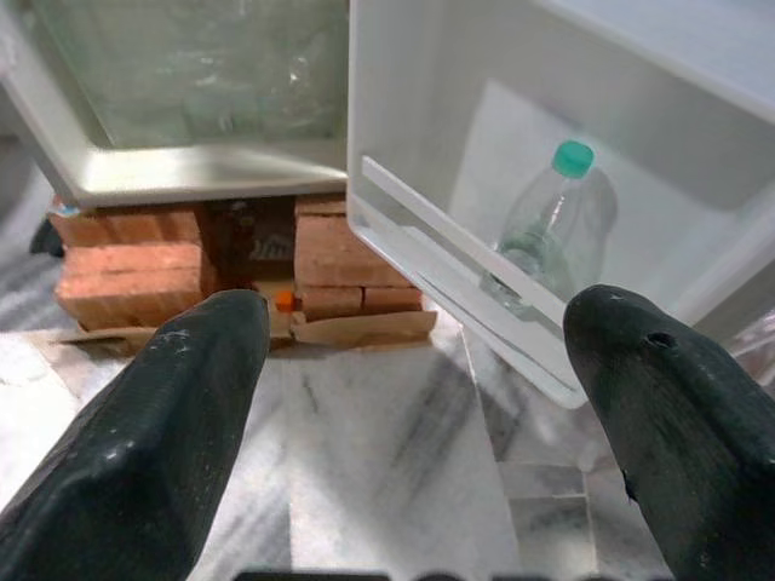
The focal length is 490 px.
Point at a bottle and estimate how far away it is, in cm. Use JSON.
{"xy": [555, 230], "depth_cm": 44.7}
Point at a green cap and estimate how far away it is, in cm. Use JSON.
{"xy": [574, 157], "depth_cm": 38.4}
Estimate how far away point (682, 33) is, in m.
0.273
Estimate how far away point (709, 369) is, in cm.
6.4
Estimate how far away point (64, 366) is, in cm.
81.6
